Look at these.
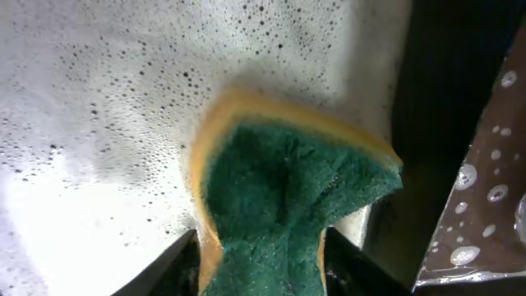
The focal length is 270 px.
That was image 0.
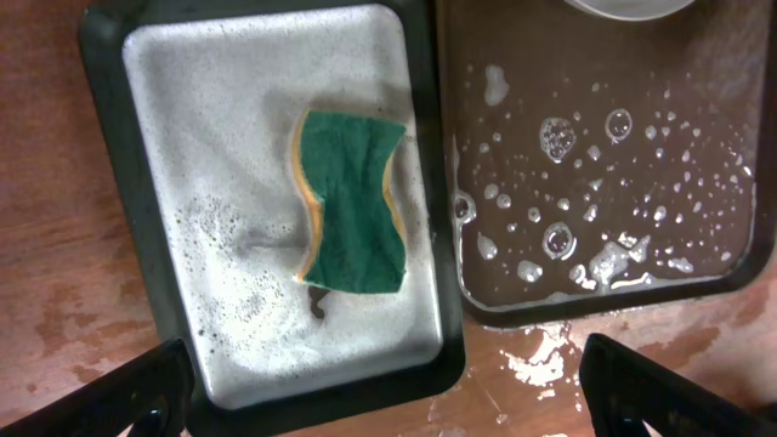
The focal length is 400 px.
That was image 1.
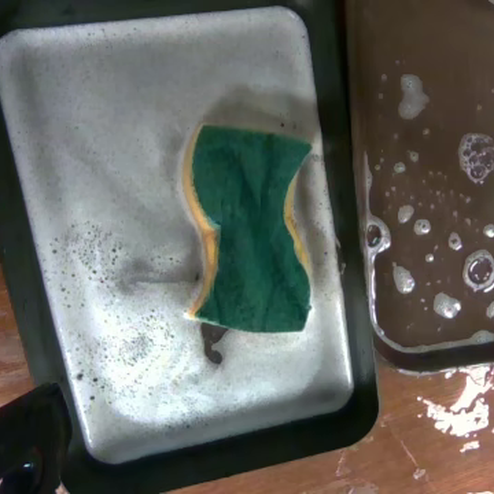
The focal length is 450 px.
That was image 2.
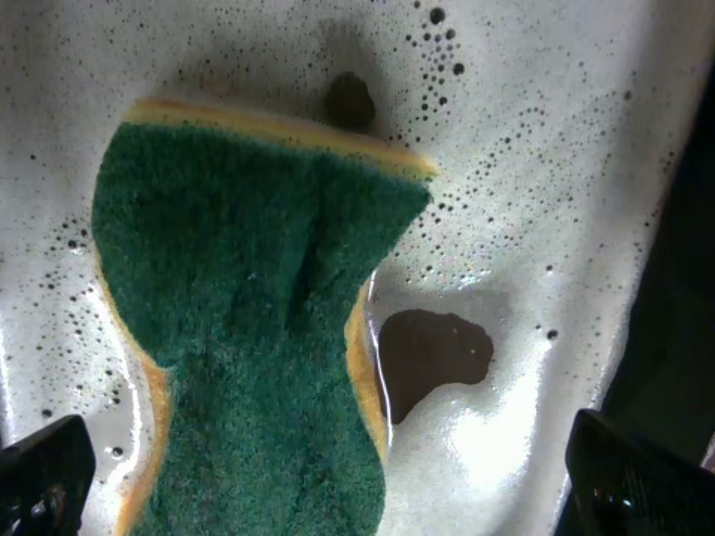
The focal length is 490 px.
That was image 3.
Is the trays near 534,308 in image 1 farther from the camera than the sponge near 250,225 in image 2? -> yes
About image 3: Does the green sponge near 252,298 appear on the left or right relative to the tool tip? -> left
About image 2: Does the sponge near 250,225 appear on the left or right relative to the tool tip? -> left
